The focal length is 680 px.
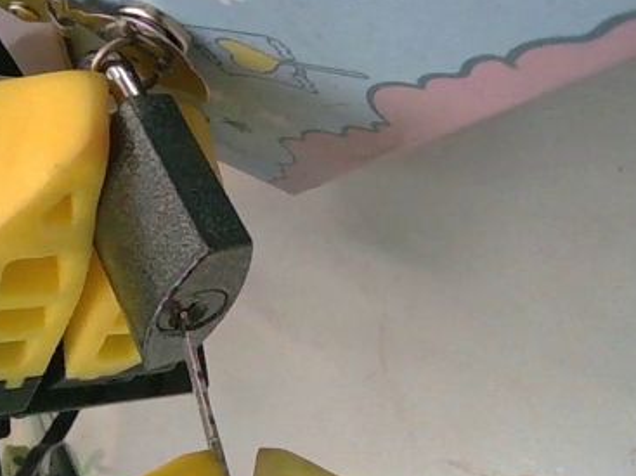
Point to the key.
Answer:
(207, 412)

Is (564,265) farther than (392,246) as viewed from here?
No

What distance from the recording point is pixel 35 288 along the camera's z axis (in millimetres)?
110

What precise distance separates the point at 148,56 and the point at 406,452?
14.2 centimetres

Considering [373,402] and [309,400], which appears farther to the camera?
[309,400]

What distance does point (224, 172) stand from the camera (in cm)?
32.9

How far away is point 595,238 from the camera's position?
0.155 m

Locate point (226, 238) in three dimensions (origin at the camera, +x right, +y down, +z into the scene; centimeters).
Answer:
(-1.3, 0.0, 9.4)

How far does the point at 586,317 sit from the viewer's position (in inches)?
6.11

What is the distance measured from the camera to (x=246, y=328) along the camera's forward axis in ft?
0.977

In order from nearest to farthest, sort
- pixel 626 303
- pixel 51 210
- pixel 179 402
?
pixel 51 210 < pixel 626 303 < pixel 179 402

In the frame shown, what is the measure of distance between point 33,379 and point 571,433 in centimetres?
11.6

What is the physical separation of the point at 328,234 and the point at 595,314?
0.109 metres

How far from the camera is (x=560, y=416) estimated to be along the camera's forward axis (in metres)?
0.159

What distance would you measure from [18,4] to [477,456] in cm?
14.9

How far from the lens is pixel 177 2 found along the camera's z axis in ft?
0.330

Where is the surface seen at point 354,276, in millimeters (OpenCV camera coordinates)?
(12, 13, 231)

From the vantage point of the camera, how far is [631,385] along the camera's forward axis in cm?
14.5
